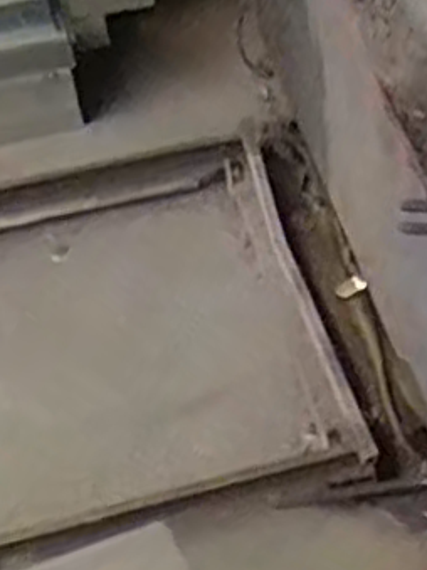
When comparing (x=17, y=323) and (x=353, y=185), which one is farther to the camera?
(x=17, y=323)

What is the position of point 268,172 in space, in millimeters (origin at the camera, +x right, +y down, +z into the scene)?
(106, -216, 2036)

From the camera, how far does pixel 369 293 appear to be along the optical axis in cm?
186.2

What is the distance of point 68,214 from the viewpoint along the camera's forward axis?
2.13 metres

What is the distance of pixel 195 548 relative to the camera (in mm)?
1520

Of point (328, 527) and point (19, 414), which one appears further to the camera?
point (19, 414)

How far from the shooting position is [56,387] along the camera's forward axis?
6.377ft

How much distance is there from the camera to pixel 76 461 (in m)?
1.78

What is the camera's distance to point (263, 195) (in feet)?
6.50

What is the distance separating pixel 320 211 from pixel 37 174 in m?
0.62

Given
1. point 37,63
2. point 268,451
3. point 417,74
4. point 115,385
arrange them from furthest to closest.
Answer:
point 37,63, point 115,385, point 268,451, point 417,74

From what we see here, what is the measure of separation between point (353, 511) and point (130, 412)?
0.54 m

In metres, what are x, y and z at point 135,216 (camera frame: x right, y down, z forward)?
(-0.152, -0.135, 2.104)

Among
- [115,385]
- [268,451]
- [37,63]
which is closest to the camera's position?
[268,451]

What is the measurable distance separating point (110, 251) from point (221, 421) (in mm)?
497

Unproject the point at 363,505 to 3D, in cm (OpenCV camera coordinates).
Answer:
(22.6, 33.2, 155.8)

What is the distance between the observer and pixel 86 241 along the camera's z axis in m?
2.07

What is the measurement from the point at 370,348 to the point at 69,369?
0.56m

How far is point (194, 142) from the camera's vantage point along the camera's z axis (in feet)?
7.21

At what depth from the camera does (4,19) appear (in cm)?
220.0

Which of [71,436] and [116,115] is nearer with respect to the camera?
[71,436]

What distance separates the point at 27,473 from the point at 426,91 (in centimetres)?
88.8

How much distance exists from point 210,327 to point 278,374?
0.28 m
